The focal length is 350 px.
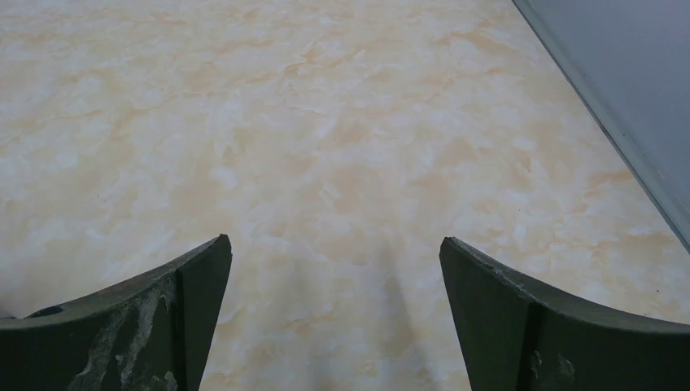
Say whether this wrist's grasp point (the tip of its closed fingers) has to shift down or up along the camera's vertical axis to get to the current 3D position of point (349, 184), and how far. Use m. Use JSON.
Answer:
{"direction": "up", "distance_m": 0.030}

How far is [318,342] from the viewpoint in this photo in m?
0.197

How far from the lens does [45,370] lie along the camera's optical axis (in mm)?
56

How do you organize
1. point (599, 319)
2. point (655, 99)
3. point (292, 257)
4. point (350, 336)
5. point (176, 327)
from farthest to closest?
1. point (655, 99)
2. point (292, 257)
3. point (350, 336)
4. point (176, 327)
5. point (599, 319)

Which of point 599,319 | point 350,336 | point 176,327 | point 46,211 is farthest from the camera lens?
point 46,211

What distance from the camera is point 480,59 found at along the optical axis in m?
0.325

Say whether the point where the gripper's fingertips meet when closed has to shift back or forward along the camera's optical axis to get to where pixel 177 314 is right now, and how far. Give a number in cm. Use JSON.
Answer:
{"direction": "back", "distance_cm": 4.9}

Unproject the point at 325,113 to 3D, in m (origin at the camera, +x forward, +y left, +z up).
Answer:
(0.292, 0.017, 0.070)

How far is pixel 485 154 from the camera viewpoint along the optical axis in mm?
266

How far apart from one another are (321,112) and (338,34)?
0.108m

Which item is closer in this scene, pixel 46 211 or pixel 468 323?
pixel 468 323

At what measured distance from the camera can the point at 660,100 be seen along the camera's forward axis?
28.3cm

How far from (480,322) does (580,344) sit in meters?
0.046

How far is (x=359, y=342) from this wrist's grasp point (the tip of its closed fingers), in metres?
0.078

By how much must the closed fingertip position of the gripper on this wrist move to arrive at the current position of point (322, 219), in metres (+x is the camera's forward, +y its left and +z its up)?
(0.090, 0.011, 0.006)

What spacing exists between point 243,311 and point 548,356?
0.565 ft

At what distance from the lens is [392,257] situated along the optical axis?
224 millimetres

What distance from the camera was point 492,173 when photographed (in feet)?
0.842

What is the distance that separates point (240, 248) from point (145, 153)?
119 mm

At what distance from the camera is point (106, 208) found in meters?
0.247

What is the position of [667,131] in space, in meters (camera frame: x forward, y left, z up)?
(0.272, -0.252, 0.052)

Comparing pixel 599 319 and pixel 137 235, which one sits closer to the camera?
pixel 599 319

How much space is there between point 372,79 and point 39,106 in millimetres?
293

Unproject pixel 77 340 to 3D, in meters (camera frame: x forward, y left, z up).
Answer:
(0.062, 0.048, -0.026)

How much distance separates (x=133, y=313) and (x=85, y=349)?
15mm

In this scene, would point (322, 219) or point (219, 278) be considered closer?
point (219, 278)

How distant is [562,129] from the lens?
0.278 metres
